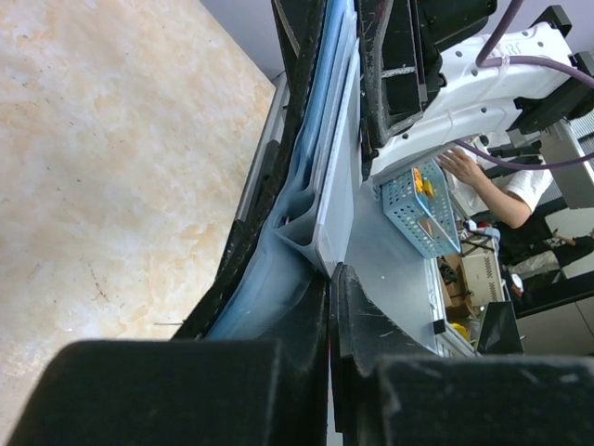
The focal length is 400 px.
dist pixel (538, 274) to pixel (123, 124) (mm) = 4689
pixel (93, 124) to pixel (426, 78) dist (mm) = 295
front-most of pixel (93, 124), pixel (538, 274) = pixel (93, 124)
